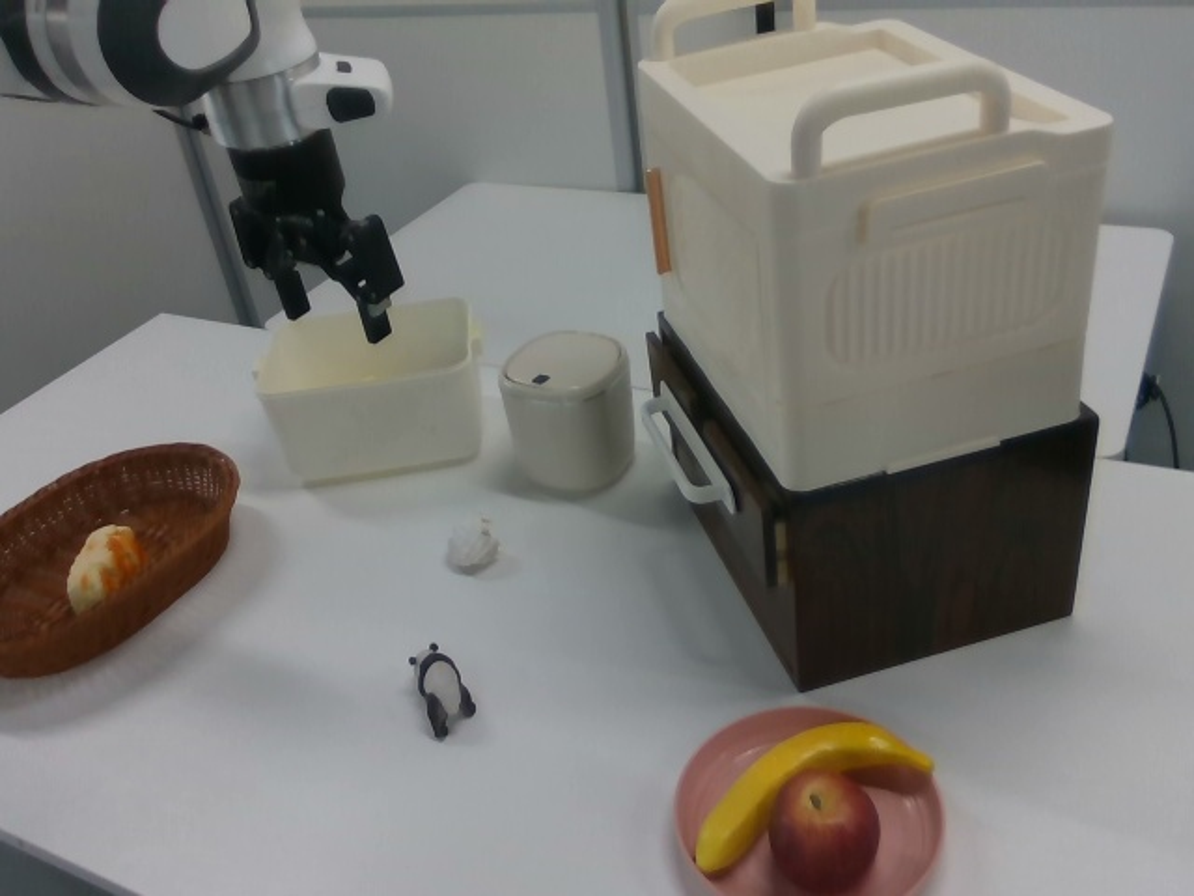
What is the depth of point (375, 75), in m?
0.792
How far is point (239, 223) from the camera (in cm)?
88.9
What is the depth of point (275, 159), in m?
0.792
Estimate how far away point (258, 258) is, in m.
0.909
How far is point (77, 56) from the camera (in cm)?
66.3
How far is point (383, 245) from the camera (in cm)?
83.6
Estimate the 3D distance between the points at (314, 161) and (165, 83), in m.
0.143
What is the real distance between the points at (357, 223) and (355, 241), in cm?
1.7
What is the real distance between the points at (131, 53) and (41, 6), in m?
0.063
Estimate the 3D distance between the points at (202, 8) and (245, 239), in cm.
24.8
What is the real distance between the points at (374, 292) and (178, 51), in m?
0.226
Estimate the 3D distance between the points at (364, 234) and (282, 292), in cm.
13.1
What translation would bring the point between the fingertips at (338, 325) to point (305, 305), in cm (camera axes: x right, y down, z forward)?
-3.3, -1.9, 2.2
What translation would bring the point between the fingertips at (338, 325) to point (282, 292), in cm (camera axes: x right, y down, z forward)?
-4.5, -2.7, -0.1
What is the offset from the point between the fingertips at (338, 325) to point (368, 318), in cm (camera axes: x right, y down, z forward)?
3.3, -0.1, -4.5
